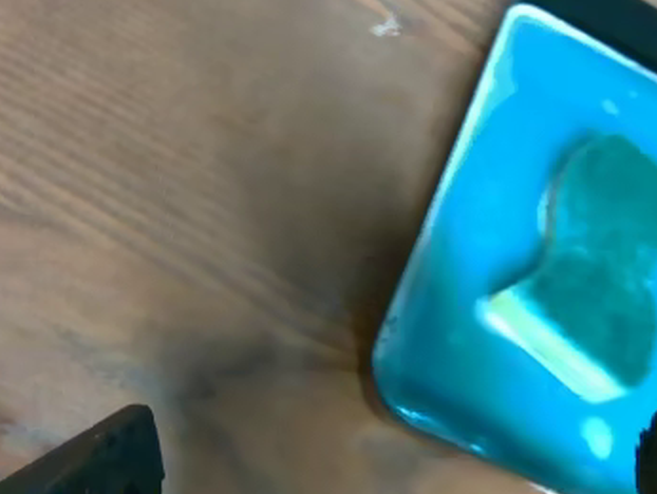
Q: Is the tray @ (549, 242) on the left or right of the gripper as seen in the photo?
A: For the tray @ (549, 242), it's right.
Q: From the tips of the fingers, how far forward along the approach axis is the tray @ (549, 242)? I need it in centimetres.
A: 17.8 centimetres.
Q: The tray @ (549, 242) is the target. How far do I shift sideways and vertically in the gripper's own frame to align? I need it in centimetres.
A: You'd move 6.8 centimetres to the right and 5.9 centimetres down.
